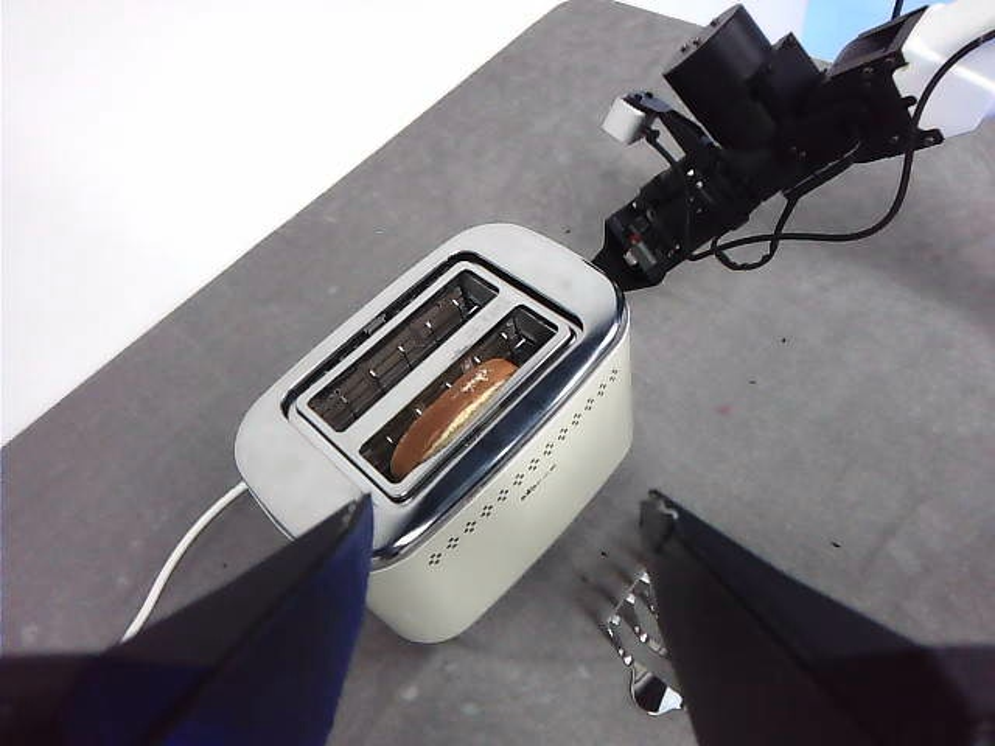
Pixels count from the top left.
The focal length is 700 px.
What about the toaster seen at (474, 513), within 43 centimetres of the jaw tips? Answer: Yes.
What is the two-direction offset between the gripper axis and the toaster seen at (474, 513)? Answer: 2.0 centimetres to the left, then 14.5 centimetres down.
